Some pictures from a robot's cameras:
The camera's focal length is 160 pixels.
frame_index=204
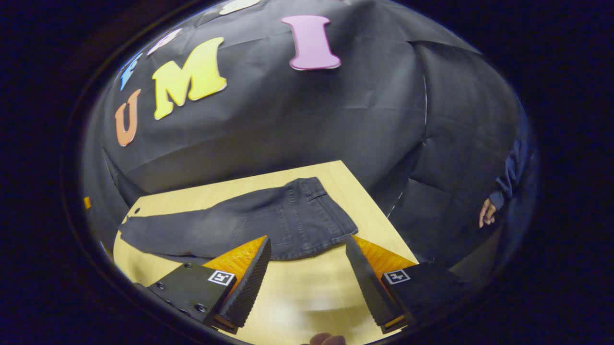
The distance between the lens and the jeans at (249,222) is 30.0 cm.
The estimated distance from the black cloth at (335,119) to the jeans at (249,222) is 42.9 cm.
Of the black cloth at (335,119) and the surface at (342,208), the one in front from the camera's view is the surface at (342,208).
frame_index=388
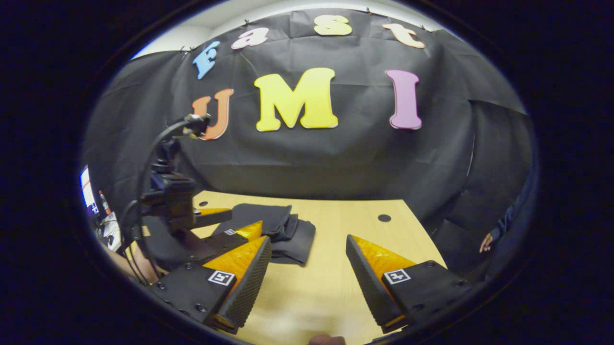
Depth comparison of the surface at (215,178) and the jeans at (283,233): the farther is the surface at (215,178).
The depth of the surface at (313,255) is 38.7 cm.
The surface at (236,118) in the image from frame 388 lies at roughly 63.5 cm from the camera.
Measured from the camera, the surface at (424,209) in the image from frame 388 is 60.9 cm away.
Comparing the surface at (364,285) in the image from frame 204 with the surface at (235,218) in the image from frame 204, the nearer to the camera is the surface at (364,285) in the image from frame 204.
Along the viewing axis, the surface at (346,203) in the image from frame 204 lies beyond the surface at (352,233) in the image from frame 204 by 8.7 cm.
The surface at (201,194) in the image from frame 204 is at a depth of 44.5 cm.
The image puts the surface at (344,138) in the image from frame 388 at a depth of 57.4 cm.
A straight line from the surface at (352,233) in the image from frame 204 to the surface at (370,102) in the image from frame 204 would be 47.7 cm long.
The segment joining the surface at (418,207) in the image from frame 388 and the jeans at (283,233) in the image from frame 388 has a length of 66.9 cm.
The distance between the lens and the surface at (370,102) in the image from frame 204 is 45.1 cm.
